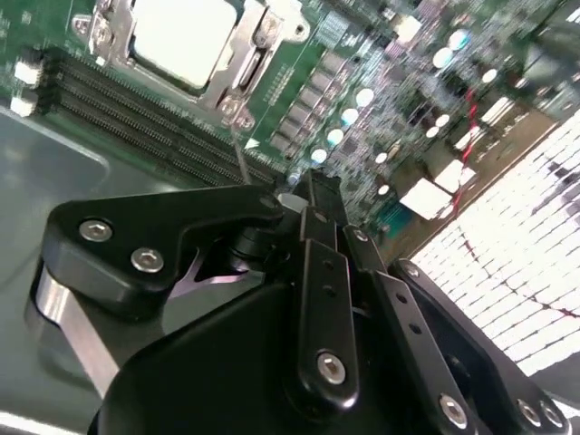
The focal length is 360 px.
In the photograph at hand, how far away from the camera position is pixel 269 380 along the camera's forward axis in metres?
0.064

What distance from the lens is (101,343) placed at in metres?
0.065

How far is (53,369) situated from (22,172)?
0.356ft

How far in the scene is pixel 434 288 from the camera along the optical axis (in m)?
0.114

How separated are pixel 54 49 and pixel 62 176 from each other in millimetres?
65

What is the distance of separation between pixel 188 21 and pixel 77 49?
0.066m

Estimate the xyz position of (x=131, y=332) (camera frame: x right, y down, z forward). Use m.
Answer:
(-0.031, 0.023, 0.069)

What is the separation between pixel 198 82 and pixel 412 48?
0.357 feet

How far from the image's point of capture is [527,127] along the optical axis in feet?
0.563

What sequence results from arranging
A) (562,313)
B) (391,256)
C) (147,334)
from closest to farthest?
(147,334)
(562,313)
(391,256)

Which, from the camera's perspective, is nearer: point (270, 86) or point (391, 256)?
point (270, 86)

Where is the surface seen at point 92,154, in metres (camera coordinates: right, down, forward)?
(-0.118, -0.037, 0.214)

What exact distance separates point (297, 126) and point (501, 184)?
10.6 cm

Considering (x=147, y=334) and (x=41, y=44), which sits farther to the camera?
(x=41, y=44)

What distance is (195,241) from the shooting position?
0.306ft

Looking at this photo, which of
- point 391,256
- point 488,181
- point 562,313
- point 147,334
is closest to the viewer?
point 147,334

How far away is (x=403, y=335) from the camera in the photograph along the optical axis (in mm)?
78

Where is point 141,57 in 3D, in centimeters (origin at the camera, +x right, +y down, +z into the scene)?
(-7.5, -8.0, 18.1)

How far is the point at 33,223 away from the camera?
164 millimetres

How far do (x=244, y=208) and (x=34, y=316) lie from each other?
5.6 centimetres

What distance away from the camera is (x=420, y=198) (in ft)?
0.634

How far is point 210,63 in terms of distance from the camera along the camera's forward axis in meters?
0.178
